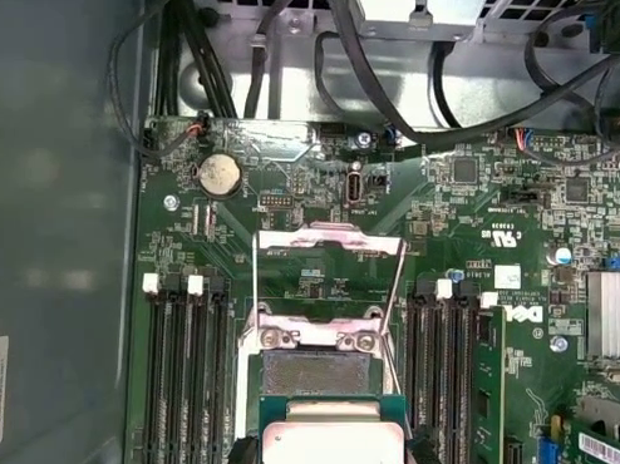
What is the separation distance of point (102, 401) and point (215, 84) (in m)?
0.168

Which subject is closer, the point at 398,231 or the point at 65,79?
the point at 65,79

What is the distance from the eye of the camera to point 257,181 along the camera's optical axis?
0.252 meters

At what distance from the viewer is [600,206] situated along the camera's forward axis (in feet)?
0.845

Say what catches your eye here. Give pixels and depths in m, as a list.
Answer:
- open socket (319, 368): 0.237 m

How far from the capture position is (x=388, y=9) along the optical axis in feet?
0.581

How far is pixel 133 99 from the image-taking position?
242 millimetres

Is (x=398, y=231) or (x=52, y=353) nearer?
(x=52, y=353)

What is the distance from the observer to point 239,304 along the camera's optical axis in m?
0.244

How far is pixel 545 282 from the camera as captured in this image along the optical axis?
0.827 feet

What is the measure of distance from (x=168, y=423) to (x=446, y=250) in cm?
16.1

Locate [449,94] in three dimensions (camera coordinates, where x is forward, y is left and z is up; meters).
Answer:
(0.275, -0.076, 0.075)

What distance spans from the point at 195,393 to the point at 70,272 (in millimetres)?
89

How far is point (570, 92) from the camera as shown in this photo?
24.6 centimetres

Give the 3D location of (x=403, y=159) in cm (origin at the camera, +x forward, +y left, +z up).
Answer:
(25.6, -4.8, 3.7)

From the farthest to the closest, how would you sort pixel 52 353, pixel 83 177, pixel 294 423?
1. pixel 83 177
2. pixel 52 353
3. pixel 294 423

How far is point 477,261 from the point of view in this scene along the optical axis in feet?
0.827

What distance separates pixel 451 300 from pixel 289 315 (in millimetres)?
79
